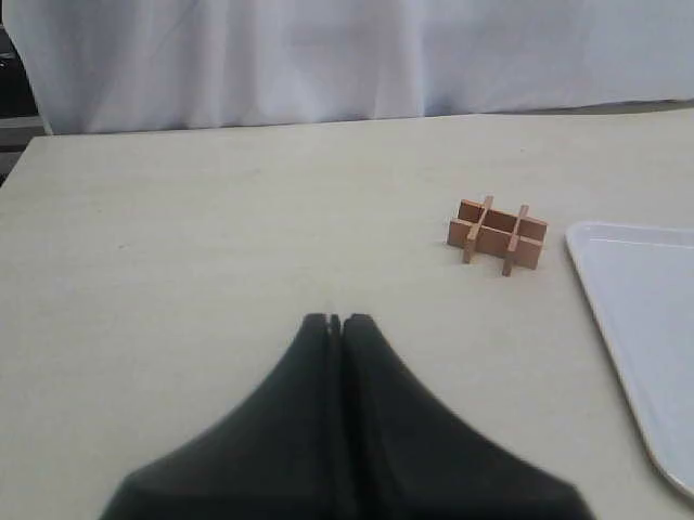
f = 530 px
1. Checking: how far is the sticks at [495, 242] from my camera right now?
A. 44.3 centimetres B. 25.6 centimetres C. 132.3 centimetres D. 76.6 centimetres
A. 44.3 centimetres
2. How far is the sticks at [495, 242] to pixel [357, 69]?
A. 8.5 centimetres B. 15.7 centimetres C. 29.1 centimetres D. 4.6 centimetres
C. 29.1 centimetres
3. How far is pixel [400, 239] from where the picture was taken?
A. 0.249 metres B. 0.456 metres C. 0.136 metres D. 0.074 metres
B. 0.456 metres
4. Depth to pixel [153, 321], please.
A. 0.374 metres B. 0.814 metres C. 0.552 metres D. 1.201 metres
A. 0.374 metres
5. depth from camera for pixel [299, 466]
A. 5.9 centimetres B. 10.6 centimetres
A. 5.9 centimetres
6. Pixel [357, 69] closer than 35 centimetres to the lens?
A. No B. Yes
A. No
